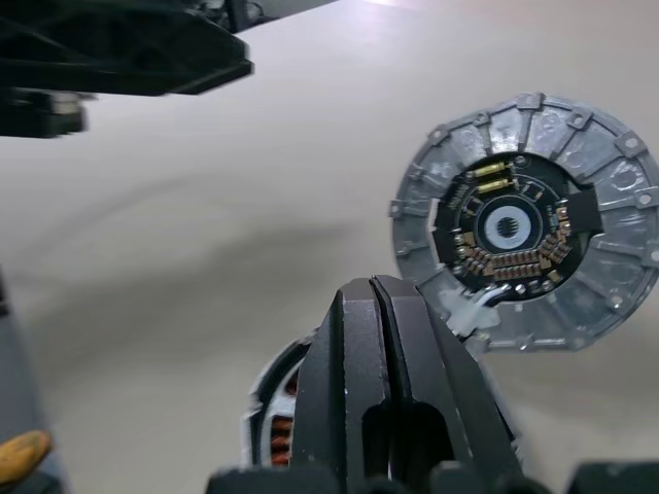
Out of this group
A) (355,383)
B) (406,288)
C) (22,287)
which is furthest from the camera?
(22,287)

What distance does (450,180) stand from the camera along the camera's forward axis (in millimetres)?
141

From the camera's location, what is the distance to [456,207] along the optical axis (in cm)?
13.9

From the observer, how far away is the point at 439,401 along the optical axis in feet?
0.200

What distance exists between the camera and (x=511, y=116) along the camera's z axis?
0.136 meters

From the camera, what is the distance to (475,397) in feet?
0.210

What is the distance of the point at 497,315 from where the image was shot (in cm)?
13.6

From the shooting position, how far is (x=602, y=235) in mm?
116

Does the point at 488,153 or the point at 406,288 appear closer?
the point at 406,288

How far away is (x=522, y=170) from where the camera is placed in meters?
0.131

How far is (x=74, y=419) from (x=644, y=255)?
23.0cm

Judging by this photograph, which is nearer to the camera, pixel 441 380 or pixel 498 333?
pixel 441 380

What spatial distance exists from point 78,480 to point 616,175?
22.3cm

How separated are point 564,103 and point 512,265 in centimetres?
5.4

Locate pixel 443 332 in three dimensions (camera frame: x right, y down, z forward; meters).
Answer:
(0.022, 0.016, 0.075)

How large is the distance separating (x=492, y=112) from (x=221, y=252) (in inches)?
6.83

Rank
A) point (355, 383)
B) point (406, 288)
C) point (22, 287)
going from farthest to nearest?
point (22, 287) → point (406, 288) → point (355, 383)

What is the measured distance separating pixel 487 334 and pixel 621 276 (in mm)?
43

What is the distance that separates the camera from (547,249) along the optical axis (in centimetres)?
12.3

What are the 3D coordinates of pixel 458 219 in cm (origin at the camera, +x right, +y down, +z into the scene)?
(4.6, -0.9, 13.8)

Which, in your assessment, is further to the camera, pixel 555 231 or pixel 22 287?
pixel 22 287

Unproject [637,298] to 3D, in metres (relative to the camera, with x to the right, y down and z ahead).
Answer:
(0.095, 0.016, 0.121)
